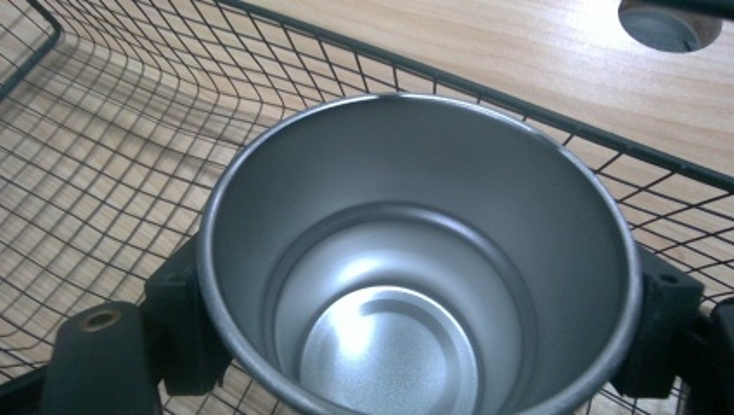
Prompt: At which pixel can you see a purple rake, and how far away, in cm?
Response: Purple rake not visible

Prompt: So how far away from us is the tabletop at 485,42 in this picture?
Response: 20.6 cm

